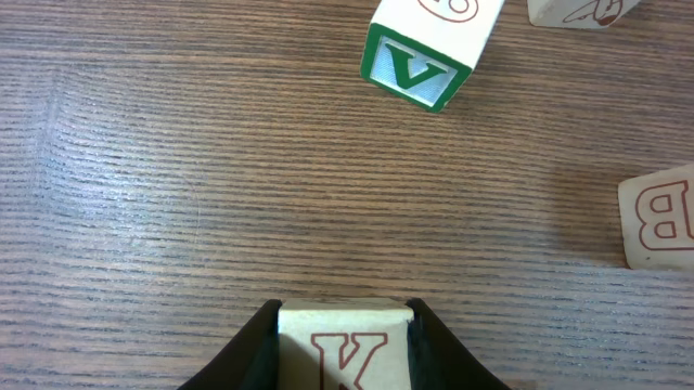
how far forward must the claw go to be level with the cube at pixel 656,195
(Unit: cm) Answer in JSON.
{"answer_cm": 2.3}
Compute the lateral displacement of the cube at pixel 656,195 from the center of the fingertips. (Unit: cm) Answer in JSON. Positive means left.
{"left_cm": -9.3}
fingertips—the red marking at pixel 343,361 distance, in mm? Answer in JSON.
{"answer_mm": 18}
